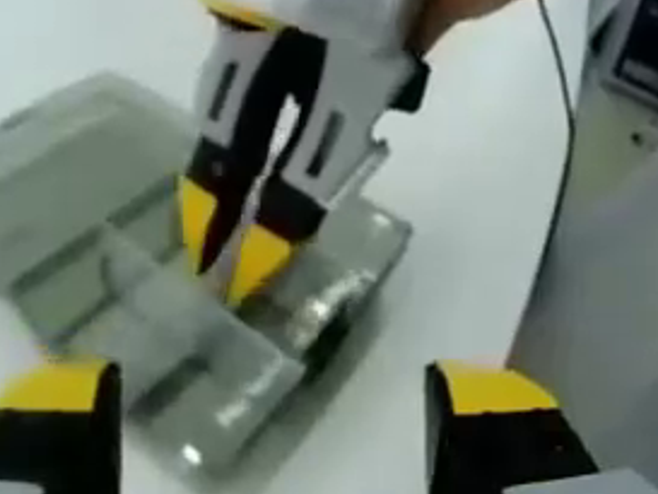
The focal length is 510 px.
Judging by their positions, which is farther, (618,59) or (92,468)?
(618,59)

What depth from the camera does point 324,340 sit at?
0.696 ft

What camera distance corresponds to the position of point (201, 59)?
43.0cm

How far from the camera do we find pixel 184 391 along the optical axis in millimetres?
224

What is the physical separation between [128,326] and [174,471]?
78mm

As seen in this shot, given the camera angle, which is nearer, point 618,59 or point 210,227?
point 210,227

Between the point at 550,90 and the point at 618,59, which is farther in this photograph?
the point at 618,59

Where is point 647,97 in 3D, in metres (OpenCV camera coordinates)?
(1.903, -0.759, 2.497)

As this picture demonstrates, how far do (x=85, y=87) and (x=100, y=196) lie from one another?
0.098 metres

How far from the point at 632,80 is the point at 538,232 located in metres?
2.883

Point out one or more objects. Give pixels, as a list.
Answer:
- box (247, 384)

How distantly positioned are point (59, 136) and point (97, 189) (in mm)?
62

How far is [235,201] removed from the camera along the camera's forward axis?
0.213 metres

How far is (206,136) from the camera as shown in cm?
20.7

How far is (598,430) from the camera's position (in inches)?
9.67

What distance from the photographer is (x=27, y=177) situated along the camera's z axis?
255 millimetres

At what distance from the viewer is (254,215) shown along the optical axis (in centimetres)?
22.0

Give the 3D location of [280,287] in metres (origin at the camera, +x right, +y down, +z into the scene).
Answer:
(-0.021, 0.018, 0.227)
